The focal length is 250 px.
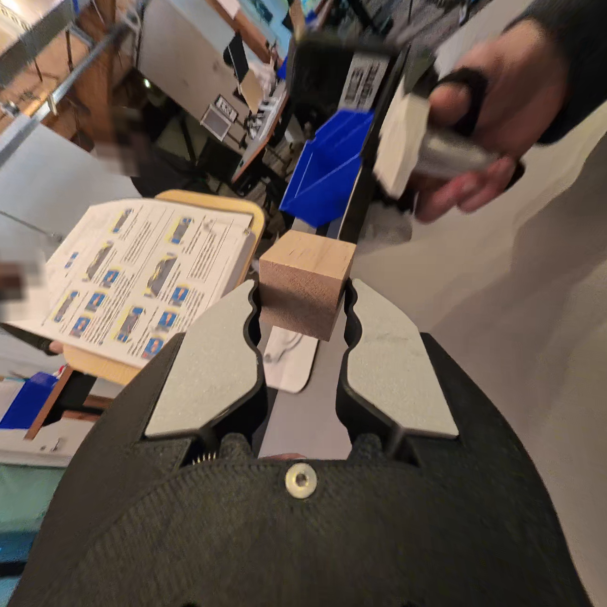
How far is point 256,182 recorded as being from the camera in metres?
3.121

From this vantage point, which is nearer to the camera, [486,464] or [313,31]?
[486,464]

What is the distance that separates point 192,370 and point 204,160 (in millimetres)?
3375

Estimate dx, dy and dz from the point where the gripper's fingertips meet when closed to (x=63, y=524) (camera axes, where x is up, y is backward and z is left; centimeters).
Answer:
(-5.1, 9.6, 4.4)

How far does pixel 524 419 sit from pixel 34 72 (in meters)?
5.332

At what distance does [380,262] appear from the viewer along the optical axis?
0.403m

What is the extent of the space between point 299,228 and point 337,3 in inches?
157.46

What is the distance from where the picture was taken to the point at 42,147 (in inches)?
136.22

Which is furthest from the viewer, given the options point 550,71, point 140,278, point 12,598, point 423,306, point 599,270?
point 140,278

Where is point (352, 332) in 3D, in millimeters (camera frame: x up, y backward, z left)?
(-11, -97, -19)

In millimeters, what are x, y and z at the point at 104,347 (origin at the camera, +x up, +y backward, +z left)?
(-64, -373, 292)

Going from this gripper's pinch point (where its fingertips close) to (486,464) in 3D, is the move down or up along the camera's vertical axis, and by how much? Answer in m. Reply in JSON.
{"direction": "down", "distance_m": 0.045}

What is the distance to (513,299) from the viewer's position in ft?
0.794

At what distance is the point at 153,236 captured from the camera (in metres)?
0.446

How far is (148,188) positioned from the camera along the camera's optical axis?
5.640 ft

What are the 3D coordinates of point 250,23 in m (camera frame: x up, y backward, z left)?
(3.705, -3.370, 0.701)

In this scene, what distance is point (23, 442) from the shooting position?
2738 millimetres

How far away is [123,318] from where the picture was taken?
15.34 inches

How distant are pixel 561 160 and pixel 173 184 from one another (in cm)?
186.3

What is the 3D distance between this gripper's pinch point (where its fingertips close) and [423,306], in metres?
0.225

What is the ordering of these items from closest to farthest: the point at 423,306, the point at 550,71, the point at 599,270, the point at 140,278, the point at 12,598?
the point at 12,598 < the point at 550,71 < the point at 599,270 < the point at 423,306 < the point at 140,278

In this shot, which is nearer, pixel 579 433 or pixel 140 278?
pixel 579 433

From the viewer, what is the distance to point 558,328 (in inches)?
8.26

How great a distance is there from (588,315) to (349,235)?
19.7cm

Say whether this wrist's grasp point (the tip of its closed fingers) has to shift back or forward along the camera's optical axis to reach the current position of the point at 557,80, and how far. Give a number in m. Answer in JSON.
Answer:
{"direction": "forward", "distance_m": 0.027}

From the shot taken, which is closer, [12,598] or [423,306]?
[12,598]

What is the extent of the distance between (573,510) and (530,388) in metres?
0.078
